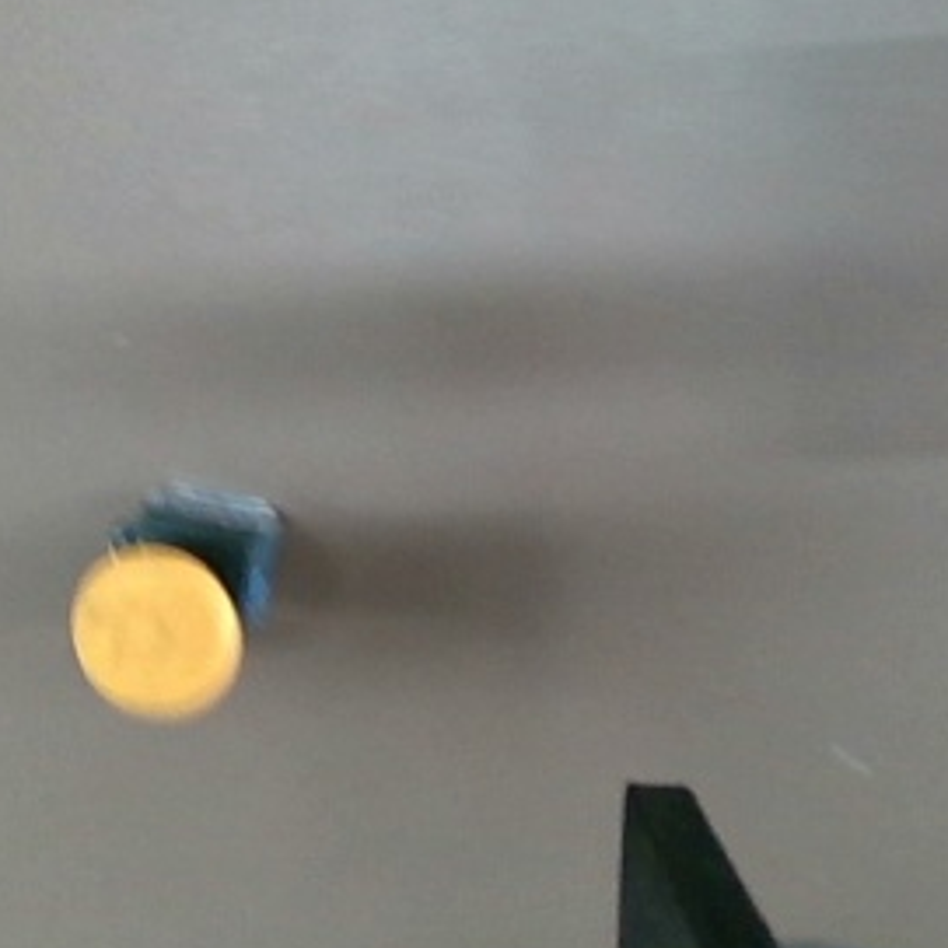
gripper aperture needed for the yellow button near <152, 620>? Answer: about 3.8 centimetres
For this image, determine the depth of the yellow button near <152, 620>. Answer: about 30.7 centimetres
